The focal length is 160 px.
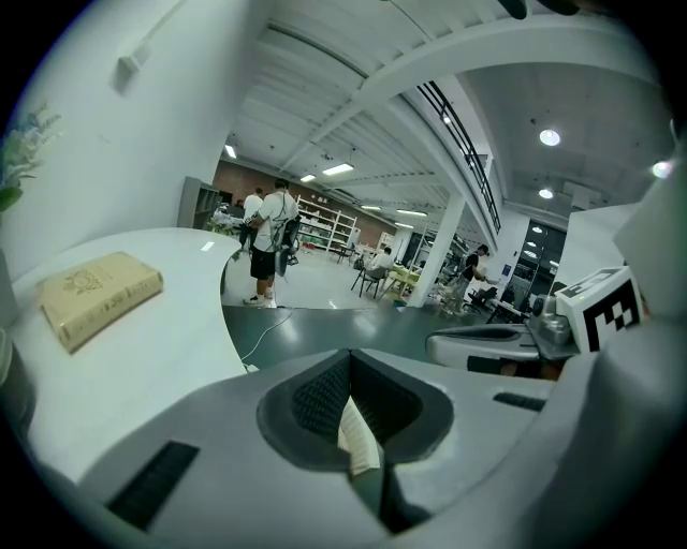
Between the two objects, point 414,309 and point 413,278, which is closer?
point 414,309

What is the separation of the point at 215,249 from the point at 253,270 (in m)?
1.319

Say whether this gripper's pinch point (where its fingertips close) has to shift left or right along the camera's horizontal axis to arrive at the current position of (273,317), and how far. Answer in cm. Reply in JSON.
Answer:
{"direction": "left", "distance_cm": 69.1}

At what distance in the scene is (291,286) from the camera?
2.641m

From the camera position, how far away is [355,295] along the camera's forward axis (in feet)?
10.736

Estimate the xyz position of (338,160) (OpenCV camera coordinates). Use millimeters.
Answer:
(-195, -2700, 3452)

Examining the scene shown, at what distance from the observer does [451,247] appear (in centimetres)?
309.1

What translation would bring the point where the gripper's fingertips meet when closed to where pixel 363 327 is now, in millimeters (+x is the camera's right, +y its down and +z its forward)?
(183, 588, 1688)

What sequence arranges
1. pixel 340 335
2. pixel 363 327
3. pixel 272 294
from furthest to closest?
pixel 272 294 → pixel 363 327 → pixel 340 335

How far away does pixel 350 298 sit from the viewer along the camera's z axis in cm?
302.1

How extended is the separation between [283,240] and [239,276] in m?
1.249

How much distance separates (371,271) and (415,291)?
0.979 m

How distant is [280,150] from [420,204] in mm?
4274

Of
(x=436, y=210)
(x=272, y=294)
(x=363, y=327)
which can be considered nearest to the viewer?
(x=363, y=327)

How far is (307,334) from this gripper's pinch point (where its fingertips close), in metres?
1.397

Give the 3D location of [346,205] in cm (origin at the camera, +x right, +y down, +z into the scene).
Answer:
(-1.9, -218.5, 507.0)

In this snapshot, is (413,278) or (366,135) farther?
(413,278)

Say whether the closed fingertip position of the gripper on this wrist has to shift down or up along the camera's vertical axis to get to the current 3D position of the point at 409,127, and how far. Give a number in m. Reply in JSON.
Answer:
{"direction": "up", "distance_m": 1.724}

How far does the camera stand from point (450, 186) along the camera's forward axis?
2.387m

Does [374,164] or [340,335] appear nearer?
[340,335]

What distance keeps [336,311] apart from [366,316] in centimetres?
41.7

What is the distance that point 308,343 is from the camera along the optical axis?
1.255 m

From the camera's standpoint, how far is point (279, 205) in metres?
1.499

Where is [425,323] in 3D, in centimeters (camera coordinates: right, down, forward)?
(132.2, 86.4, 249.6)

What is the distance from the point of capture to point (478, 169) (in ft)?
9.407

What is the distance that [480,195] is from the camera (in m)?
2.722

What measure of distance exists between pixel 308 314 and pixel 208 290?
142.8cm
